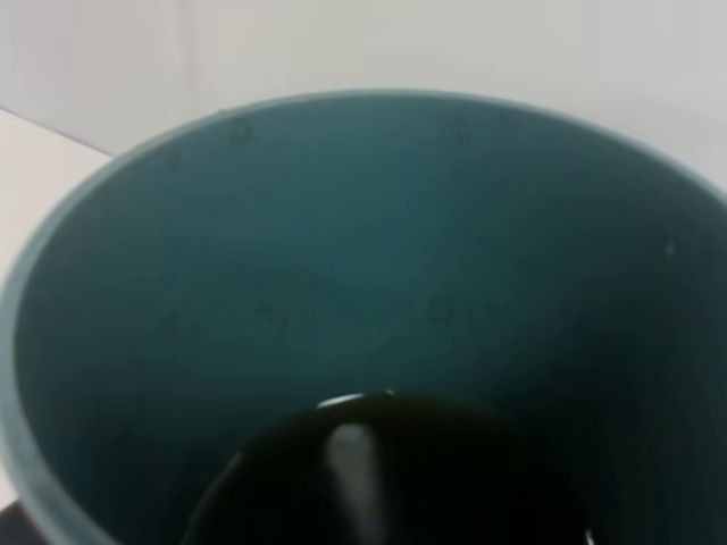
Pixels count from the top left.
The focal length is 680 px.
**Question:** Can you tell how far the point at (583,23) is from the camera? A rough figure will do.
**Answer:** 30 centimetres

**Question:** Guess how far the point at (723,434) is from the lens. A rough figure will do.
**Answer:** 9 centimetres

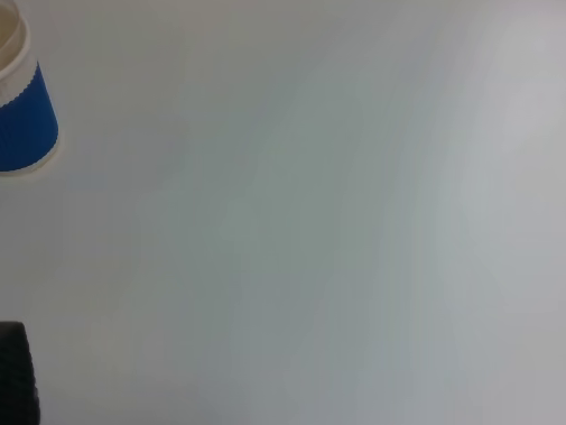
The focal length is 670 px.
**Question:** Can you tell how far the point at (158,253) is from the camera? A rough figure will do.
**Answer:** 41 centimetres

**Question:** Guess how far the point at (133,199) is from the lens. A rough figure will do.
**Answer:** 43 centimetres

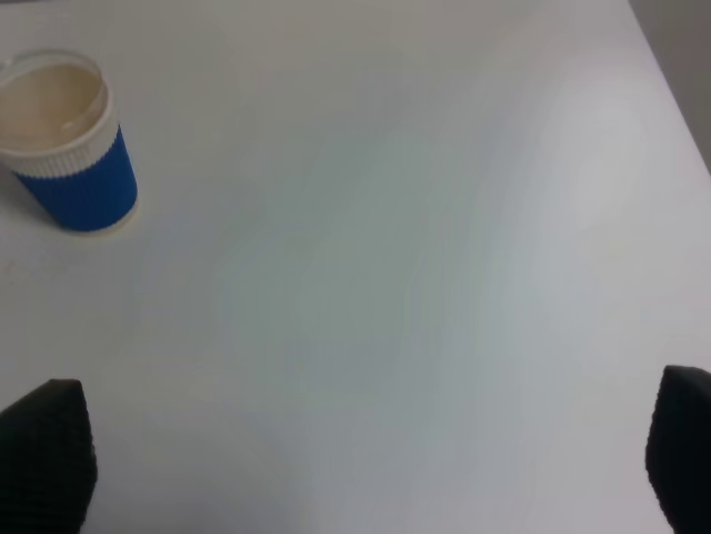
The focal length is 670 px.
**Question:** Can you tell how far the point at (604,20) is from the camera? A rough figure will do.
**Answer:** 56 centimetres

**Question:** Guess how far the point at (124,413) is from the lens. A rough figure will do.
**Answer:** 37 centimetres

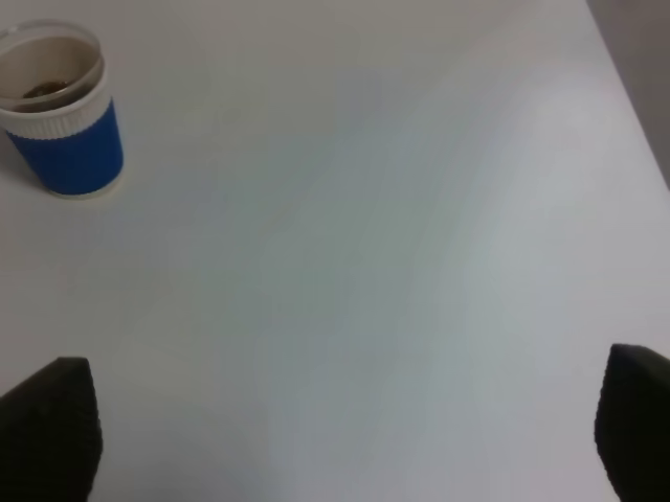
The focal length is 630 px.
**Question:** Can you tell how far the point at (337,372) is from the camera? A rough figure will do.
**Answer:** 37 centimetres

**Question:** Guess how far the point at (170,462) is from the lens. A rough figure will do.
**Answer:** 34 centimetres

